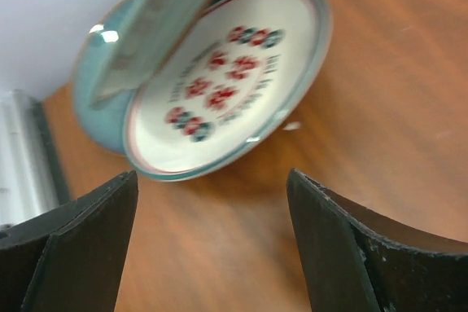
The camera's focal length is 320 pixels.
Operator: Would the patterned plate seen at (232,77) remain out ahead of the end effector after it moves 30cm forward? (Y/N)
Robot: N
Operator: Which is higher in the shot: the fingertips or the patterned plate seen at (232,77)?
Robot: the patterned plate seen at (232,77)
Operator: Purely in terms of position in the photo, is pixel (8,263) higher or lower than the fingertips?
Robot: lower
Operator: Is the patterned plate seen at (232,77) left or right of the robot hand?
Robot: right
